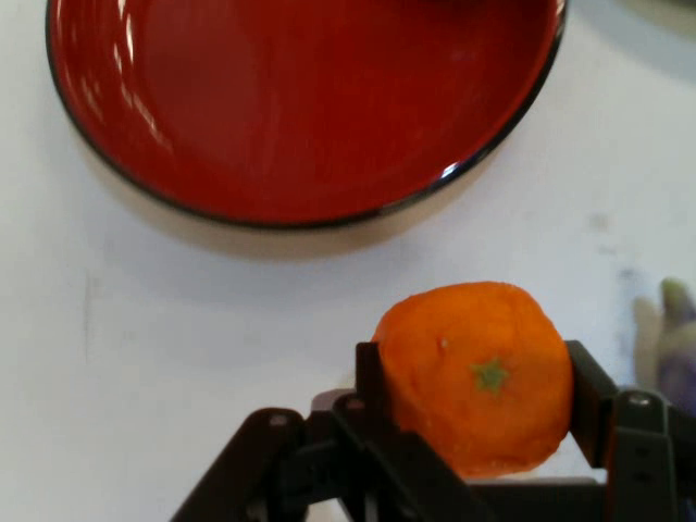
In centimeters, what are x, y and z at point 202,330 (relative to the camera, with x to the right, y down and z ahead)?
(-6.7, 3.2, 30.4)

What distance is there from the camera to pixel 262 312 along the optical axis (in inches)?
11.93

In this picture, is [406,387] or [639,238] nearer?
[406,387]

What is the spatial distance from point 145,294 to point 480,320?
0.196 metres

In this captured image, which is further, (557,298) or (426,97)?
(426,97)

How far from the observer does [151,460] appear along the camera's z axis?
11.42 inches

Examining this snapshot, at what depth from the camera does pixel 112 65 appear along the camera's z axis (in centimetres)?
32.8

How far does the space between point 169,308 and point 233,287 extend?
0.031 meters

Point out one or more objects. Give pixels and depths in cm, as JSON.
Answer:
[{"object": "orange", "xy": [477, 375], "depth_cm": 15.4}]

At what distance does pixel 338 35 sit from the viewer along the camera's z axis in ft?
1.107

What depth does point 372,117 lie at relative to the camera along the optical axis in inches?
12.67

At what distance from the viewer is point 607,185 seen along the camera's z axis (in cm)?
30.3

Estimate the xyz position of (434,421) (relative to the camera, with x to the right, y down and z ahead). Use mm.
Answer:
(20, 37, 151)

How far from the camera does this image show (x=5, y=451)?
0.978ft

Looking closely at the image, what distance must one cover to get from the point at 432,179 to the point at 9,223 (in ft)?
0.694

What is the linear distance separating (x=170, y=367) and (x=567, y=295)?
181mm

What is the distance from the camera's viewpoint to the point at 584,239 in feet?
0.974

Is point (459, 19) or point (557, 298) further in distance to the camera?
point (459, 19)
